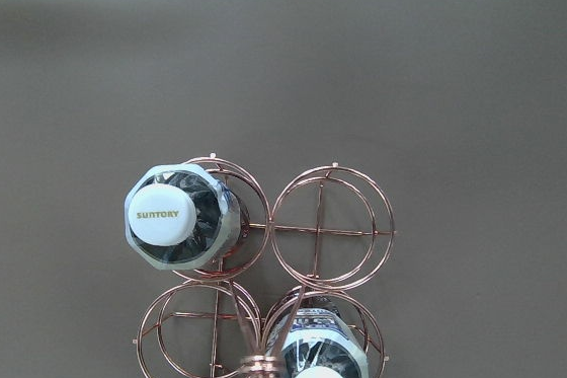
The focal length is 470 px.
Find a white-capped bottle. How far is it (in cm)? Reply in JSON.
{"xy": [186, 221], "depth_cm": 27.7}
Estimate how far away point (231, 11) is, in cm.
43.9
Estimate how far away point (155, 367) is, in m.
0.443
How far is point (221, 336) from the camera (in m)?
0.442
